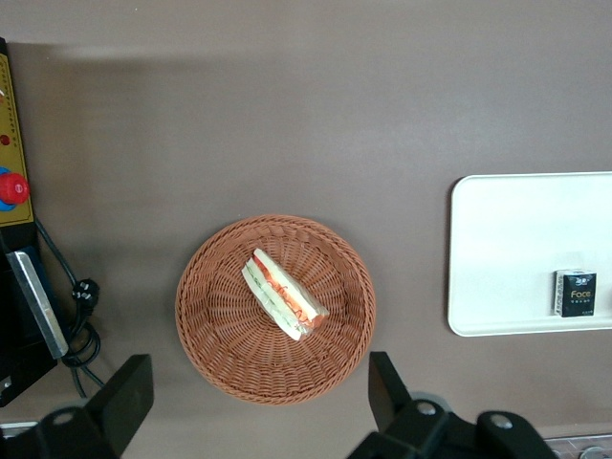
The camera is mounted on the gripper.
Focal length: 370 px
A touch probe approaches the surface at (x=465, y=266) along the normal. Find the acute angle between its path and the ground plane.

90°.

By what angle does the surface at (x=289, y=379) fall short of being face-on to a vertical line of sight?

51°.

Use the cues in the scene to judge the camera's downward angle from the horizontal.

82°.

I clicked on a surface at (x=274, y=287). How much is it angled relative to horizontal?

42°.

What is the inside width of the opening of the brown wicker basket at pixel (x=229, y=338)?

27.5 cm.

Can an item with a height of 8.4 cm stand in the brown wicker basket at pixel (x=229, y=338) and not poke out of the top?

No.

